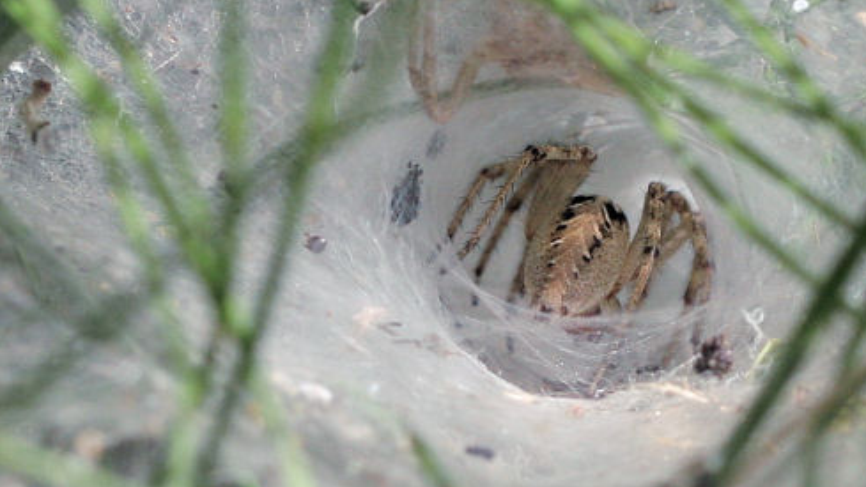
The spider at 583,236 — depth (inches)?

5.9 inches.

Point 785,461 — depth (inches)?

2.8 inches.

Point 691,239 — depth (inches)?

5.8 inches.

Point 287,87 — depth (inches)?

4.0 inches.

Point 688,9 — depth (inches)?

4.2 inches.

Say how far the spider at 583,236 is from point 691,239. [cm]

~1.0 centimetres

